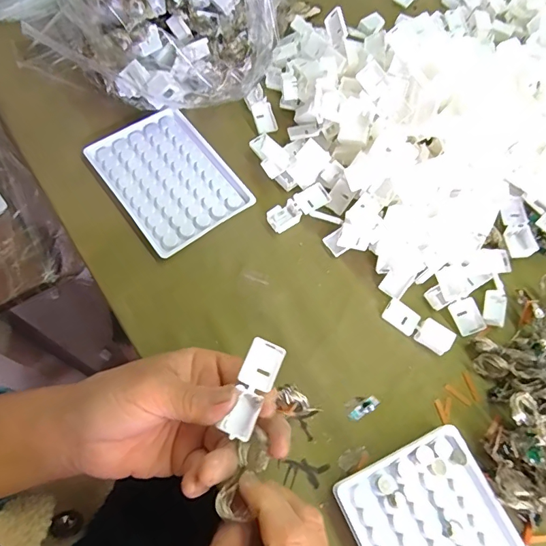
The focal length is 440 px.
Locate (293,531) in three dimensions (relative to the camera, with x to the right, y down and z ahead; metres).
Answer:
(0.009, 0.115, 0.197)

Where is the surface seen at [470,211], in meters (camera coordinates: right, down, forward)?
(0.164, -0.051, 0.365)

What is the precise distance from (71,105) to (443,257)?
14.00 inches

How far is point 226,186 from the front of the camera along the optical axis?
381mm

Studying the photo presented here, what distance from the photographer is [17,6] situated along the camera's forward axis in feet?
1.434

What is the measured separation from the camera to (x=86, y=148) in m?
0.379

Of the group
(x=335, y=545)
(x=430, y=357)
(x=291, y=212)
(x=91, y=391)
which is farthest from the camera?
(x=291, y=212)

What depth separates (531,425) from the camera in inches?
11.30

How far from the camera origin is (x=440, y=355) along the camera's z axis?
13.37 inches

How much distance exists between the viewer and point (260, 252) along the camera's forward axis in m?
0.361

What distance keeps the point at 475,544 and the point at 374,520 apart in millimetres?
66

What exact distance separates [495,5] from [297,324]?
42.4 centimetres

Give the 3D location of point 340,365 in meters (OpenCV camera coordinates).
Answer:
(0.050, 0.070, 0.331)

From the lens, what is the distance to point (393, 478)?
0.290 metres

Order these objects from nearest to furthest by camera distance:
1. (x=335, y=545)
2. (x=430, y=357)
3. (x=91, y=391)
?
(x=91, y=391), (x=335, y=545), (x=430, y=357)

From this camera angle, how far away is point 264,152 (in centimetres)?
36.6

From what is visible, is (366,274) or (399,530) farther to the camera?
(366,274)

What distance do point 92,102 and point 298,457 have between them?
35.2 cm

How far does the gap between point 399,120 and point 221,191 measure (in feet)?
0.520

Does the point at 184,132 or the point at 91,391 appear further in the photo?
the point at 184,132

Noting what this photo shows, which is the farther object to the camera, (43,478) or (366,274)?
(366,274)

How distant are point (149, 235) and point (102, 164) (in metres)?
0.082

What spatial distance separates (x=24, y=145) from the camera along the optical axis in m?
0.393
